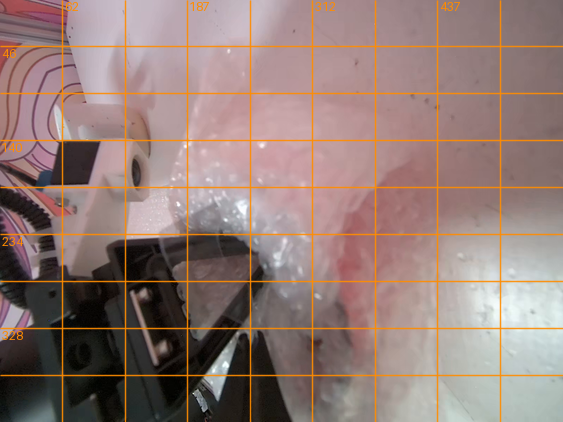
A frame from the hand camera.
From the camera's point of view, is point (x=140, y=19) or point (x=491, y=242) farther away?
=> point (x=140, y=19)
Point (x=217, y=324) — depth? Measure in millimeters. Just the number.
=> 99
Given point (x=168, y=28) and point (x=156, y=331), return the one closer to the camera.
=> point (x=156, y=331)
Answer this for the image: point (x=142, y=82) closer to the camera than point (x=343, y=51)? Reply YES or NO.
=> NO
